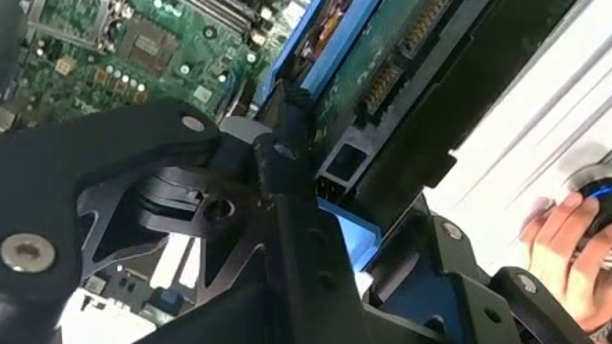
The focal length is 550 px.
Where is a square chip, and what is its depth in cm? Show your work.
Location: (149, 46)
Edges: (125, 33), (170, 57)
Span in the image = √((170 − 125)² + (57 − 33)²) = 51 px
Real span ≈ 4.0 cm
Depth = focal length × real span ÷ span in the image = 550 × 4.0 ÷ 51 = 43.1 cm
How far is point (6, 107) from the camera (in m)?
0.473
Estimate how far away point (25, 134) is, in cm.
8.7
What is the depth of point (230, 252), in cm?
11.1
